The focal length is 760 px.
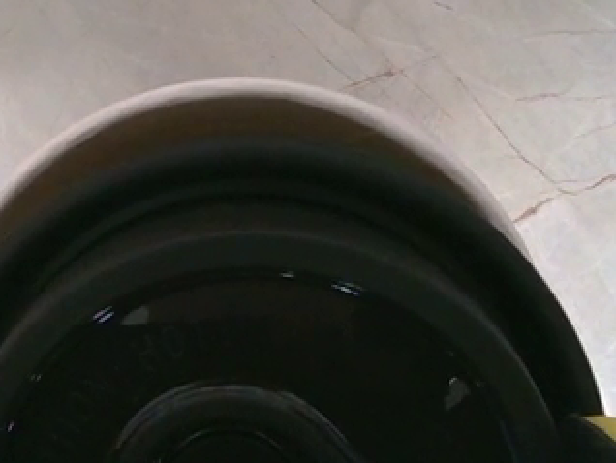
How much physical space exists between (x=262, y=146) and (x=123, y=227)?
19mm

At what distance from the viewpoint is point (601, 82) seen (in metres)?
0.214

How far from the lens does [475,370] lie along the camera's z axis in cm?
8.7

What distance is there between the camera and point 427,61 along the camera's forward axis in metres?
0.211

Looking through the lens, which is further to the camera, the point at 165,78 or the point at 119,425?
the point at 165,78

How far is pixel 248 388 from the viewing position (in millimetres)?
85

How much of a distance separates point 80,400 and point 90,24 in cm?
14.7

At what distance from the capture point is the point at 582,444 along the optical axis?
93 mm

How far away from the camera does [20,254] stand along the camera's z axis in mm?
90

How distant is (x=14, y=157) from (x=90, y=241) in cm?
13.3

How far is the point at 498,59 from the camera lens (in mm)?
212

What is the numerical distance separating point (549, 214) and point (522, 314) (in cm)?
12.6

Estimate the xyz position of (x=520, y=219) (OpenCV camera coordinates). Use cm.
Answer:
(5.7, -0.4, 21.7)

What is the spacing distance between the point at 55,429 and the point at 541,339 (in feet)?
0.195

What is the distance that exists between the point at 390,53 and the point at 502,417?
5.49 inches

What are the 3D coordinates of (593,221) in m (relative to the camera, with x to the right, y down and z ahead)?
(0.077, -0.003, 0.219)

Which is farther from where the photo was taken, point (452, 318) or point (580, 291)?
point (580, 291)

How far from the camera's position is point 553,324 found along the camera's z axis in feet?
0.324

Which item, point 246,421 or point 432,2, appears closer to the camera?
point 246,421

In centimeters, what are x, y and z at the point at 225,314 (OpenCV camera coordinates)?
(-0.9, 0.9, 8.3)

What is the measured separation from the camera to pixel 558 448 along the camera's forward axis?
0.092m
